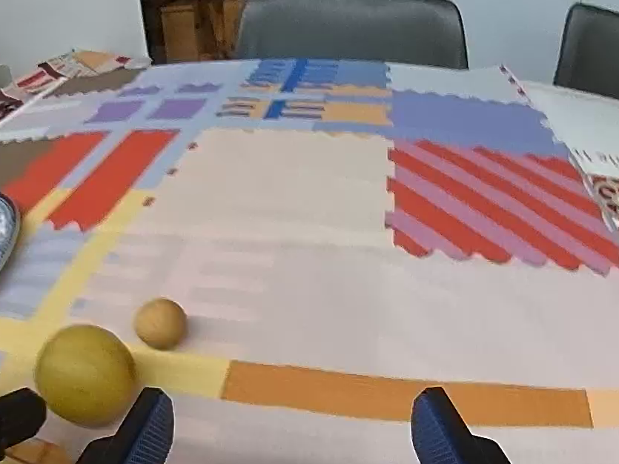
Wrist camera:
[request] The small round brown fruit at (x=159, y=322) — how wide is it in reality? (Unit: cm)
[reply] 2.8 centimetres
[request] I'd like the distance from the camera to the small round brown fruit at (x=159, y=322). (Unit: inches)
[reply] 9.0 inches
